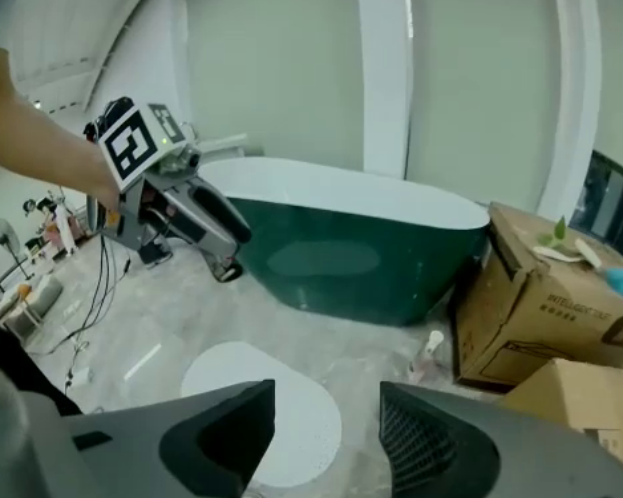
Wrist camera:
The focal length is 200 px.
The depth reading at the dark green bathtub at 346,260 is 24.6 in.
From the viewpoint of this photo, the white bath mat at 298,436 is 17.7 in away.
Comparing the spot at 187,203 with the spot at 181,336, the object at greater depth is the spot at 181,336.
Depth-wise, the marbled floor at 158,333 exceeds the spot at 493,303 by 17.1 in.
